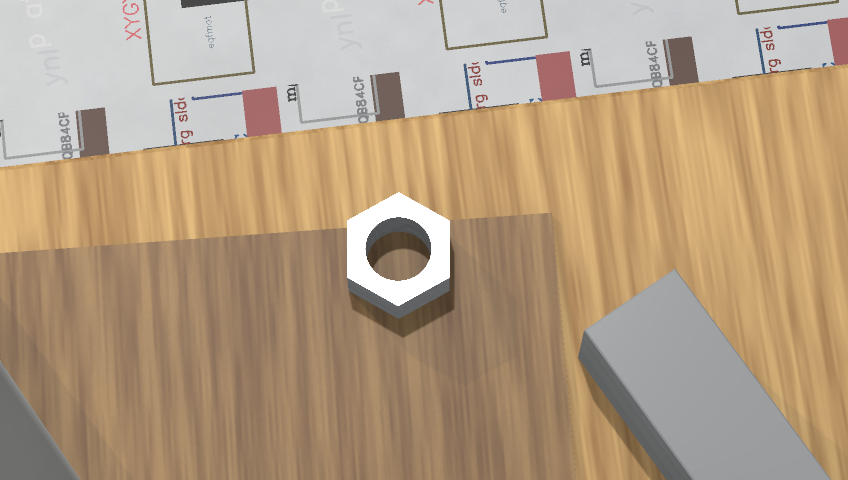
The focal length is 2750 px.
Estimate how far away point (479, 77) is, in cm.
156.5
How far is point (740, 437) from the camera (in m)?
0.826
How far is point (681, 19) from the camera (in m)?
1.574
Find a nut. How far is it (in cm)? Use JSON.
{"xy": [391, 221], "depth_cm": 86.7}
